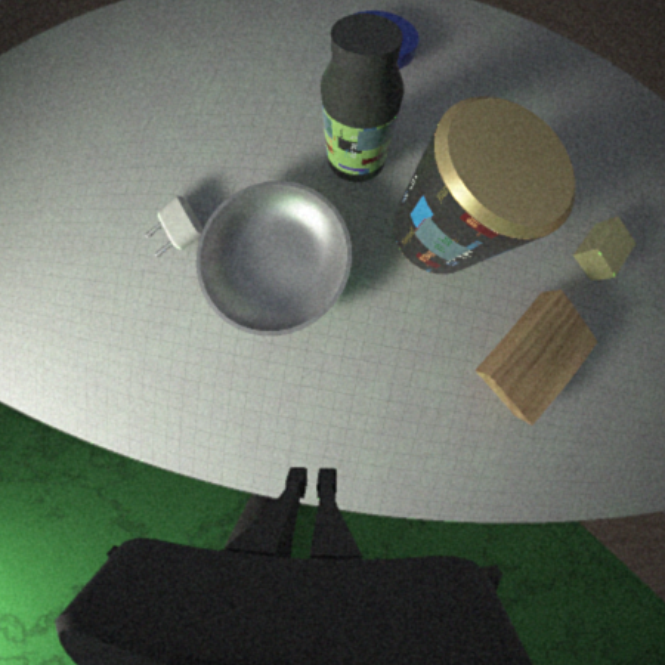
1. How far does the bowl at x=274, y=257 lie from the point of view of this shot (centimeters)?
~23.1 cm.
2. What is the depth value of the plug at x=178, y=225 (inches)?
~8.6 in.
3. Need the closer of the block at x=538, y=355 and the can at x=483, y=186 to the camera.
The can.
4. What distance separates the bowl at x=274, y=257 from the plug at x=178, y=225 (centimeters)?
~7.4 cm.
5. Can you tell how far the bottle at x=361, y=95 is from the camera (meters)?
~0.131 m.
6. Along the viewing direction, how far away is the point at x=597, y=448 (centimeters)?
~23.2 cm.
